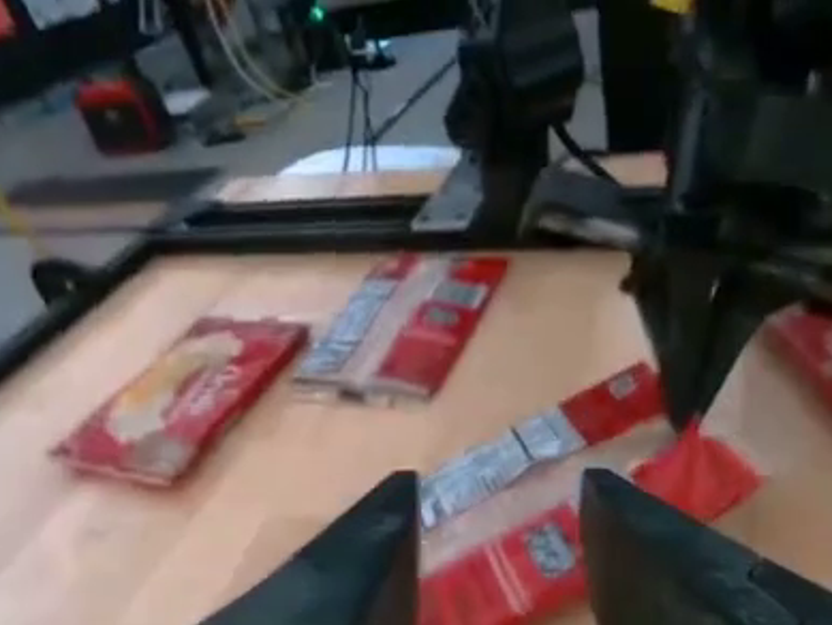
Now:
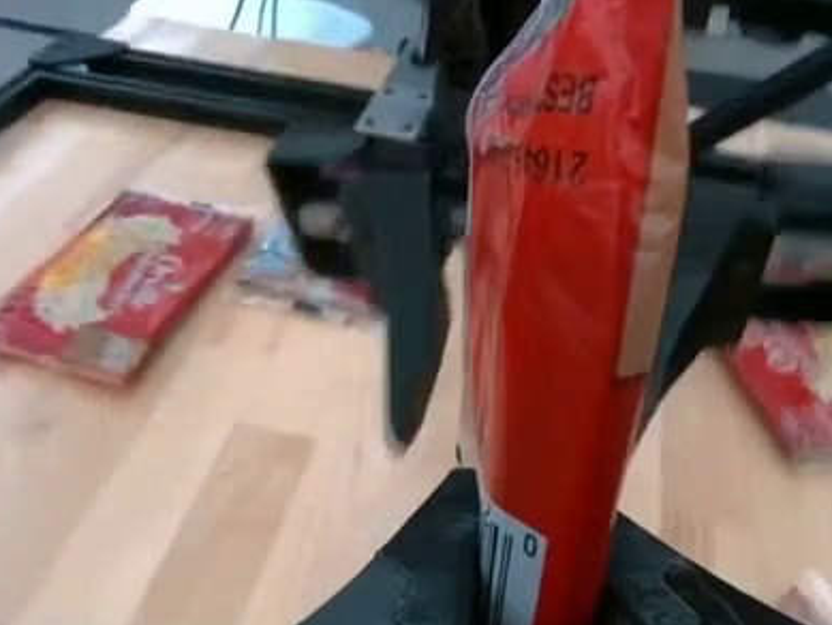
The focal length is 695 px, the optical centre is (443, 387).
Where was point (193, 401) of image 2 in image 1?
[236, 495]
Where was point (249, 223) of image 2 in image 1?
[306, 328]
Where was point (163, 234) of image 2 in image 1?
[227, 348]
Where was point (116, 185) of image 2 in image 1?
[197, 314]
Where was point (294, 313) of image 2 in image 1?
[340, 402]
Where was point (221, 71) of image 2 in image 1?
[300, 205]
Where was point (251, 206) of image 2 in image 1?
[310, 313]
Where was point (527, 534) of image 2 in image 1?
moved
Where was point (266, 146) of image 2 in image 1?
[333, 260]
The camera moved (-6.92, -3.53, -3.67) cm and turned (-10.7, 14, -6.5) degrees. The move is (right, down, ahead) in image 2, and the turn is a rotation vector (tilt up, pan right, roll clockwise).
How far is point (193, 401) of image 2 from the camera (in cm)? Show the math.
Match in image 1: (236, 495)
Lens distortion: small
Without the rotation = (236, 495) rotated by (10.7, -14, 6.5) degrees = (30, 332)
Disparity in x = 30 - 193 = -163 px
Pixels from centre = 30 - 443 = -413 px
Depth = (focal length * move right - pixels from centre * move ahead) / disparity = (695 * (-6.92) - (-413) * (-3.67)) / (-163) = (-4809.4 - 1515.71) / (-163) = -6325.11 / (-163) = 38.8 cm
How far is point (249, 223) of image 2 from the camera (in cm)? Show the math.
Match in image 1: (306, 328)
Lens distortion: small
Without the rotation = (306, 328) rotated by (10.7, -14, 6.5) degrees = (124, 154)
Disparity in x = 124 - 249 = -125 px
Pixels from centre = 124 - 443 = -319 px
Depth = (focal length * move right - pixels from centre * move ahead) / disparity = (695 * (-6.92) - (-319) * (-3.67)) / (-125) = (-4809.4 - 1170.73) / (-125) = -5980.13 / (-125) = 47.8 cm
